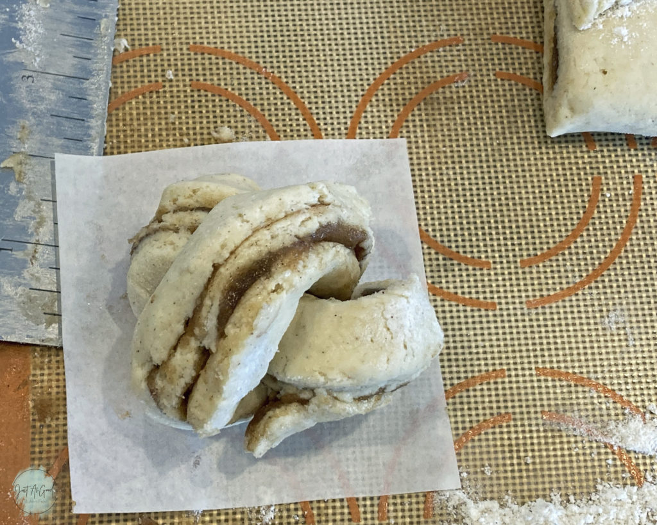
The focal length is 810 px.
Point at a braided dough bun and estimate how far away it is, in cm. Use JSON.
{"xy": [243, 295], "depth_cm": 19.6}
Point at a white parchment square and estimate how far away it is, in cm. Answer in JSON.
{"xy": [219, 461], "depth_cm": 24.9}
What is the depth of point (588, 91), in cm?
25.9
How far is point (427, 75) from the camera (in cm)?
27.8
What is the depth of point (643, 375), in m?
0.26
